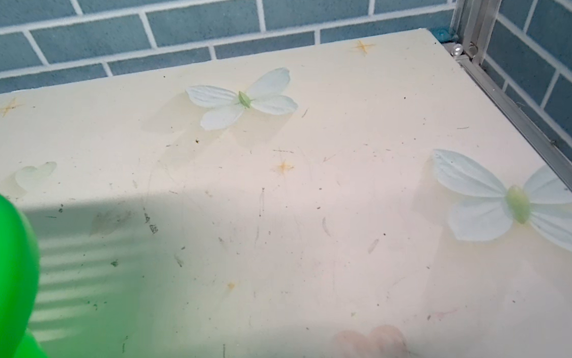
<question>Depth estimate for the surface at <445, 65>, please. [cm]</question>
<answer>34.9 centimeters.</answer>
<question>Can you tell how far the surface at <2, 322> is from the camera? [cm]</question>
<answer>8.5 centimeters.</answer>
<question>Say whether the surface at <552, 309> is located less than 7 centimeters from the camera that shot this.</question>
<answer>No.</answer>
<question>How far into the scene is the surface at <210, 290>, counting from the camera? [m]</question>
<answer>0.192 meters.</answer>
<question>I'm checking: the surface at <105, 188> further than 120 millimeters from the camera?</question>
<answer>Yes.</answer>
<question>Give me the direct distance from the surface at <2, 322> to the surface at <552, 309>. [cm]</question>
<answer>22.7 centimeters.</answer>
